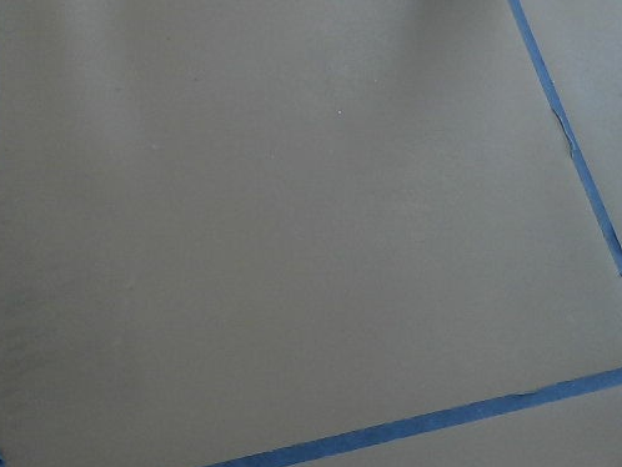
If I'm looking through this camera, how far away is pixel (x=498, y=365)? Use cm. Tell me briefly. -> Pixel (x=498, y=365) lies at roughly 35.8 cm from the camera.
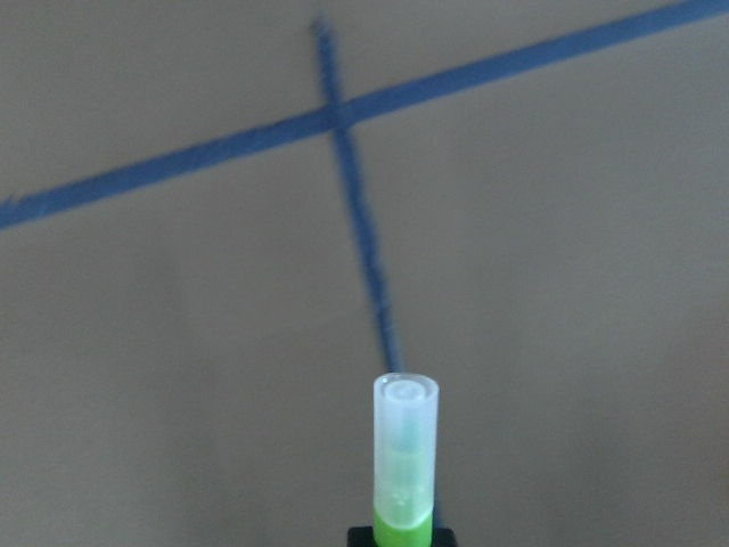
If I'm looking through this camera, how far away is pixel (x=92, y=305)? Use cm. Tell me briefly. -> Pixel (x=92, y=305) lies at roughly 22.6 cm from the camera.
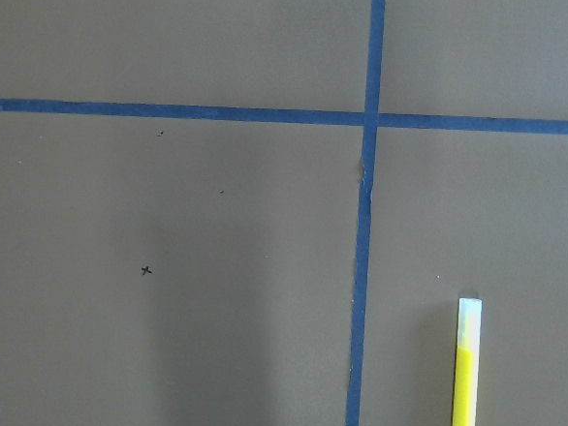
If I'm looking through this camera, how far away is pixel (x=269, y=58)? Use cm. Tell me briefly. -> Pixel (x=269, y=58) lies at roughly 33.8 cm from the camera.
